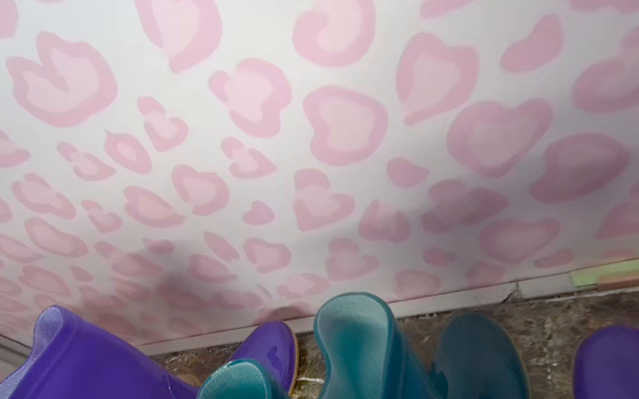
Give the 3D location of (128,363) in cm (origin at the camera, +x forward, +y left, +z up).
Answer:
(34.2, 17.7, -14.2)

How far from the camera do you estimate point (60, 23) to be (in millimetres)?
292

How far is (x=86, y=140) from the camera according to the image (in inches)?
14.27

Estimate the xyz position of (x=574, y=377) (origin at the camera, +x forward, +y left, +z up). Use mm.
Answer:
(330, -220, -144)

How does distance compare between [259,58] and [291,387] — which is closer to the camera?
[259,58]

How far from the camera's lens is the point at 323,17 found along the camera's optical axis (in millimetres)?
274

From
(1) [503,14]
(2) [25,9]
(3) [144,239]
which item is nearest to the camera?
(1) [503,14]

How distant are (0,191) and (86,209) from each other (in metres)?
0.09

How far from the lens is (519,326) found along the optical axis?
401mm

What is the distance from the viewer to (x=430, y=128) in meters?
0.32

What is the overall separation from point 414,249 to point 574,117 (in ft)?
0.60

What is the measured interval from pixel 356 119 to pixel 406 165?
0.06 m

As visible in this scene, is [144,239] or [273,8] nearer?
[273,8]

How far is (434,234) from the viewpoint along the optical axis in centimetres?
40.9

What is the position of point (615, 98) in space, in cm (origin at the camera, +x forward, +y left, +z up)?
(29.3, -20.8, 6.4)

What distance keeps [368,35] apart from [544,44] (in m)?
0.11

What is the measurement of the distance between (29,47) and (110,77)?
0.195 ft

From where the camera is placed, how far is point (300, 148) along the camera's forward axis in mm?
347

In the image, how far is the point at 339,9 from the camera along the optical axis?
27.0 cm

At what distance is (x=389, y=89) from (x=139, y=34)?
18.3 cm

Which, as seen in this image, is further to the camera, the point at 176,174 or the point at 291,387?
the point at 291,387

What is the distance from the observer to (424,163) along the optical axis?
0.35m

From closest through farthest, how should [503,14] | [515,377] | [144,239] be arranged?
1. [503,14]
2. [515,377]
3. [144,239]
